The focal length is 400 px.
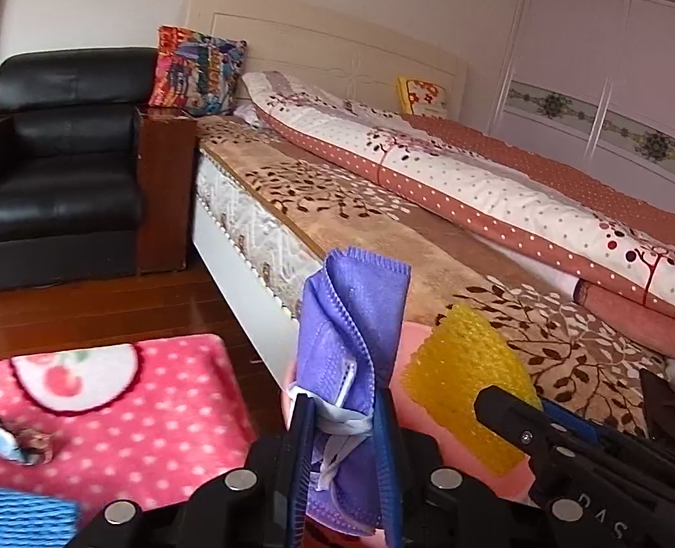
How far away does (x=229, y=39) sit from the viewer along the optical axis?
60.51 inches

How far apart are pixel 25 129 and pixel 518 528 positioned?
175.0 cm

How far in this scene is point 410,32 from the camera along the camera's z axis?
2.063 meters

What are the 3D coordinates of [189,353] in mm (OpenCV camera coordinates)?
(-125, 66, 317)

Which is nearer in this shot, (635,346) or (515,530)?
(515,530)

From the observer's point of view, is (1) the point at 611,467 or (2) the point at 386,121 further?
(2) the point at 386,121

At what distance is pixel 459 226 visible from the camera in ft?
2.417

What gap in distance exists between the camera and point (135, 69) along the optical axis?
4.367 feet

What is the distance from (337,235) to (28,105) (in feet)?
4.834

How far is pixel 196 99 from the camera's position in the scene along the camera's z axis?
1.446 meters

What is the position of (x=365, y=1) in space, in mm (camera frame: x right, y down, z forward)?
(145, -1514, 1837)

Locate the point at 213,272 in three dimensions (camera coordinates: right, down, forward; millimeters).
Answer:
(-375, -7, 1175)

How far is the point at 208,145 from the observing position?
1.141m

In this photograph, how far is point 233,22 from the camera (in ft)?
4.952

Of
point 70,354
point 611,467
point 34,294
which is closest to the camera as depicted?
point 611,467

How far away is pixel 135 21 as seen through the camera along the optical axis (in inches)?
53.33

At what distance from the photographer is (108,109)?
51.58 inches

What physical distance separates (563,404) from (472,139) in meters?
1.660

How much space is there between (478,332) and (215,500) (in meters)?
0.158

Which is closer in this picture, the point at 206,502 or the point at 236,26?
the point at 206,502

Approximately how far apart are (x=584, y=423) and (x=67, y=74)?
182.1cm

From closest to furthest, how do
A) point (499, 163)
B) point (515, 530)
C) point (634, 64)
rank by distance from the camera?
point (515, 530) → point (499, 163) → point (634, 64)

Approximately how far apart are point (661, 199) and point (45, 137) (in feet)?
10.342
